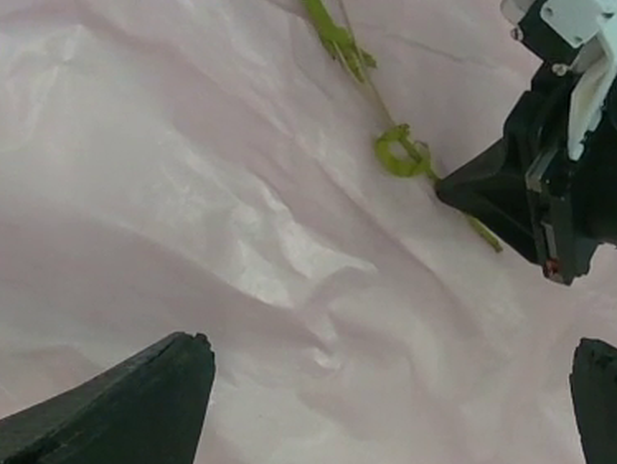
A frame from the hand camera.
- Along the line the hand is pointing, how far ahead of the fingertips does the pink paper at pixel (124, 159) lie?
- 12.9 centimeters
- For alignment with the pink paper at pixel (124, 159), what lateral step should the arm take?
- left: 11.2 centimeters
